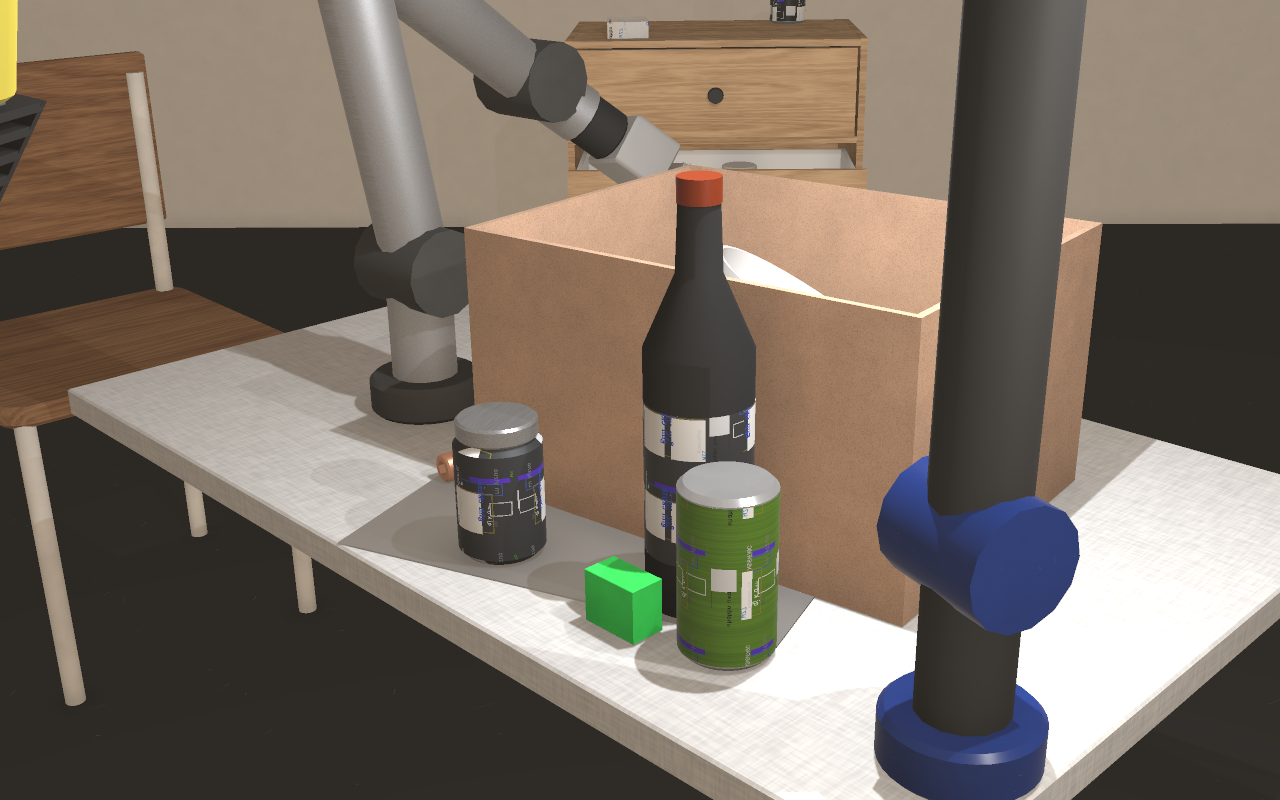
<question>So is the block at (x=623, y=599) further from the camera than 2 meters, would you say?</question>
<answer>no</answer>
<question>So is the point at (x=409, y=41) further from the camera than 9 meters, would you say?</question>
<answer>no</answer>
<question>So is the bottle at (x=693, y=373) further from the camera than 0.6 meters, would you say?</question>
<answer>yes</answer>
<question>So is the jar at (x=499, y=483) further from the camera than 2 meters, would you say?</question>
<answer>no</answer>
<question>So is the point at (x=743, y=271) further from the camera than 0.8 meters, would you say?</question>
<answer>yes</answer>
